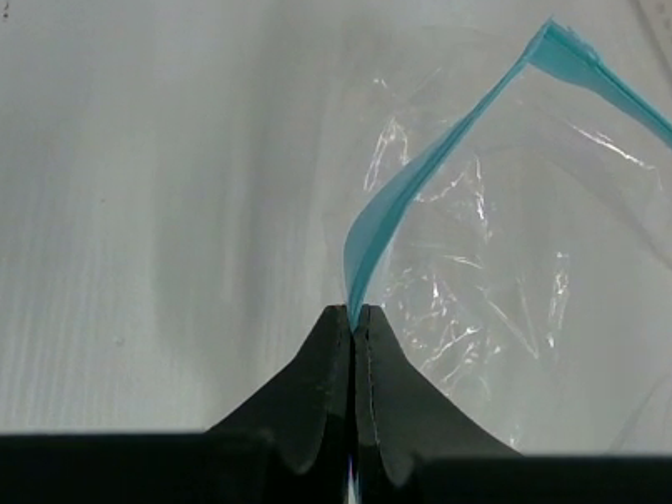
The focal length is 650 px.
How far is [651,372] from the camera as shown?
0.378m

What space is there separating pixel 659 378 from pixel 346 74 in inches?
10.39

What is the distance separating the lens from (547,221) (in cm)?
32.3

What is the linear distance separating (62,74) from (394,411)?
0.186m

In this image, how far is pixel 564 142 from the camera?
12.84 inches

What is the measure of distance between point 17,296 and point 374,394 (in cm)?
16.8

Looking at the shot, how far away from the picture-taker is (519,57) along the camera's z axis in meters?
0.316

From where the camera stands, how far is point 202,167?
0.806ft

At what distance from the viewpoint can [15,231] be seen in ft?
0.710

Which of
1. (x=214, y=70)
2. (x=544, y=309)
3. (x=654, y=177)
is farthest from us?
(x=654, y=177)

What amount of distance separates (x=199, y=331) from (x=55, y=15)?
12.1 centimetres

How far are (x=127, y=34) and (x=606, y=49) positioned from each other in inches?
10.00

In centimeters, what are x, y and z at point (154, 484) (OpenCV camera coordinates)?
(-0.9, 1.2, 3.3)

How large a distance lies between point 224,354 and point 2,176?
10.1 centimetres

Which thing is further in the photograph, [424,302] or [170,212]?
[424,302]

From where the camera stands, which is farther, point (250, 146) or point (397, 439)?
point (250, 146)

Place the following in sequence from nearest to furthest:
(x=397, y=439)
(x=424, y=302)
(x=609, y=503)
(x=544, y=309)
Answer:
(x=609, y=503), (x=397, y=439), (x=424, y=302), (x=544, y=309)

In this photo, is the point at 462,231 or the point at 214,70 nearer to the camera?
the point at 214,70

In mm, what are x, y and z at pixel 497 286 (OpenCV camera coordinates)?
(78, 16, 311)

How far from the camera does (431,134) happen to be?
296 mm

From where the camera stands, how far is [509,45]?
316mm

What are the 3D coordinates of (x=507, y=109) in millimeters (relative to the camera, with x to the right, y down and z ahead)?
(82, -68, 308)

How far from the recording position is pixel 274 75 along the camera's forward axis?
257mm
